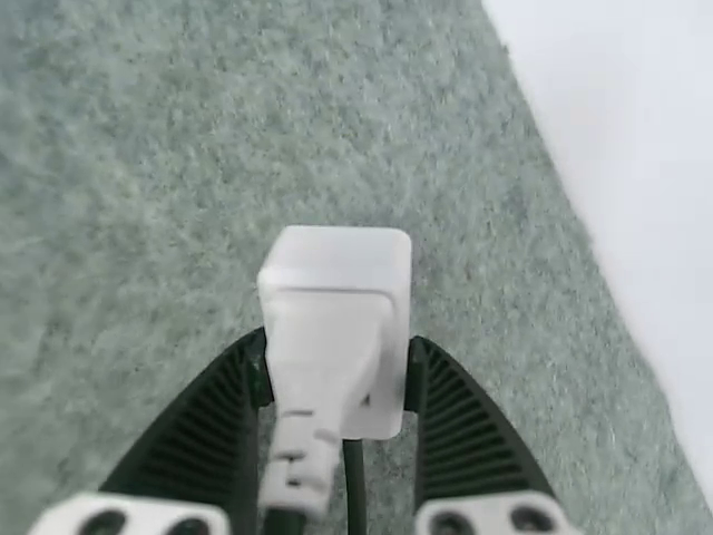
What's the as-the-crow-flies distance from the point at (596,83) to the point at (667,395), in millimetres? 164
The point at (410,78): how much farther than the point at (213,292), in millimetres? 43
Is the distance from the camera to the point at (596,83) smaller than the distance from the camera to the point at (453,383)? no
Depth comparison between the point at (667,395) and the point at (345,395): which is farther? point at (667,395)
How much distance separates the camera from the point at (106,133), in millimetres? 124
